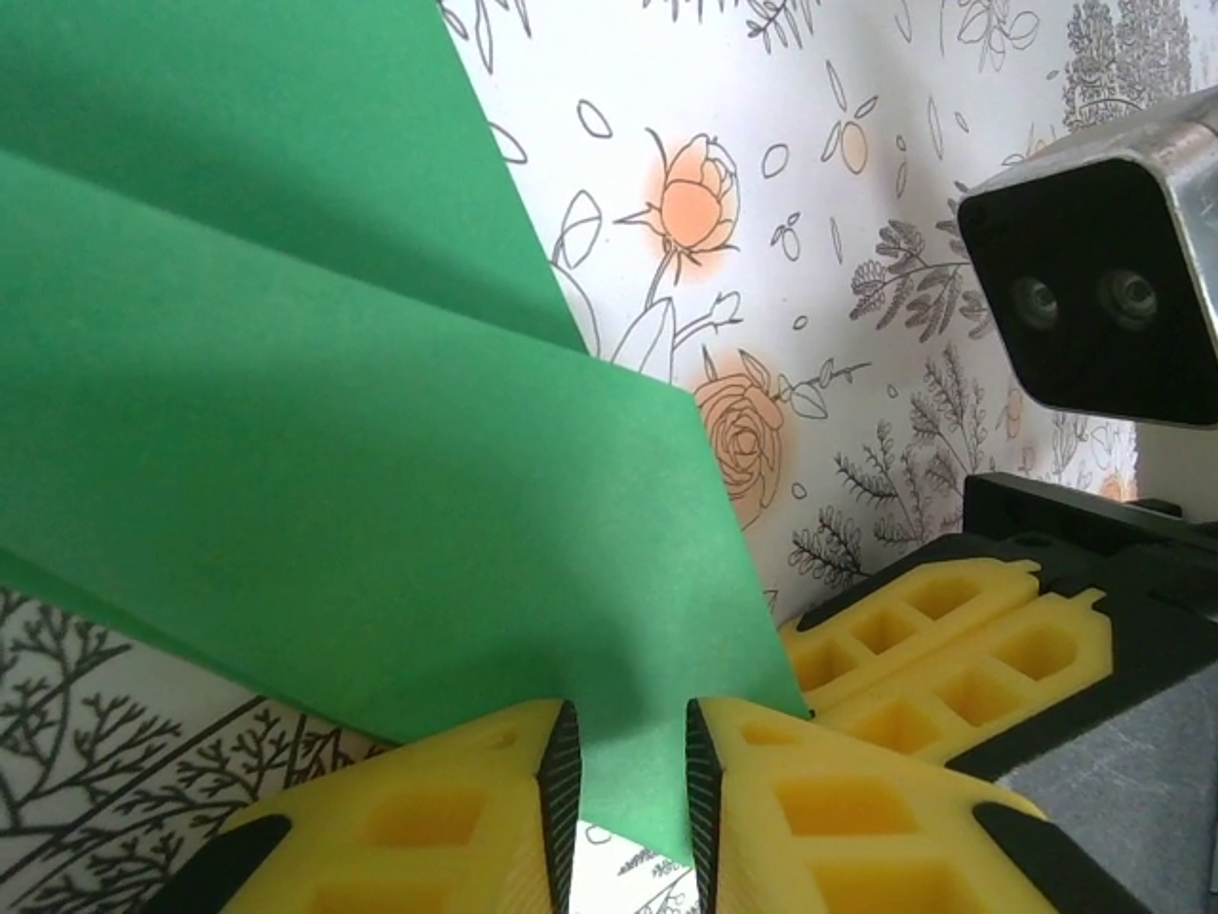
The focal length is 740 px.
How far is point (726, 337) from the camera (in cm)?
11.7
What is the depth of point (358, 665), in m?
0.08
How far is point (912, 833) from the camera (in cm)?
6.3
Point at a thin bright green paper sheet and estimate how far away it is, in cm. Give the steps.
Position in the image: (408, 515)
Edge pixels: (293, 702), (449, 311)
Apparent size = √((449 − 293)² + (702 − 311)²) = 421 px
Physical size ≈ 4.2 cm
Distance = focal length × physical size ÷ apparent size = 740 × 4.2 ÷ 421 = 7.4 cm
